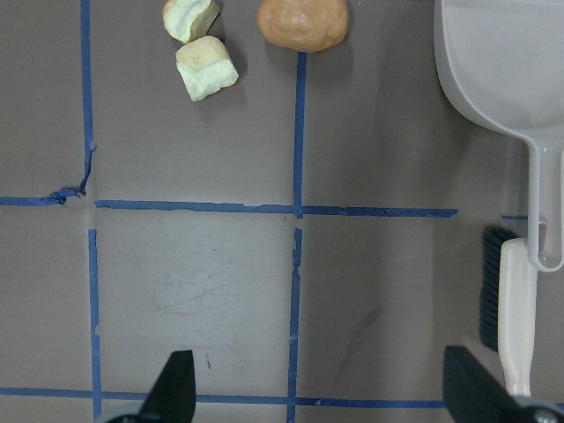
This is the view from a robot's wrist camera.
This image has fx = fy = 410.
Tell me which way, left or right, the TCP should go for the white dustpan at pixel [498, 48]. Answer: right
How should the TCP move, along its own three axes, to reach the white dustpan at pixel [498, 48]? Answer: right: 22.1 cm; up: 20.6 cm; forward: 31.7 cm
